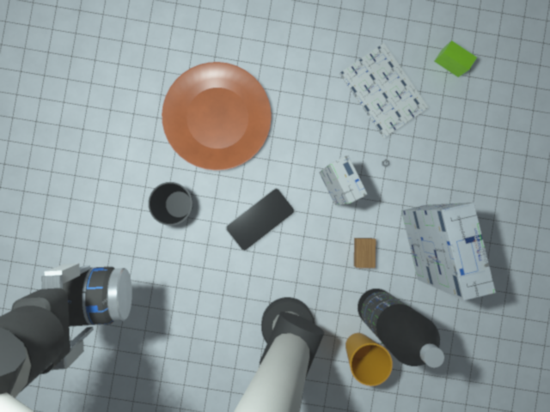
The Euclidean distance from the point at (252,214) to the bottle at (400,329) measures 15.7 in.
As the crow flies, the box at (449,249) to the cup at (170,203) is 23.0 in.
The point at (127,307) lies at roughly 23.2 in from the camera.
The distance from the camera to the point at (234,160) is 34.6 in.
Looking through the camera, the plate at (216,116) is about 35.2 in away.
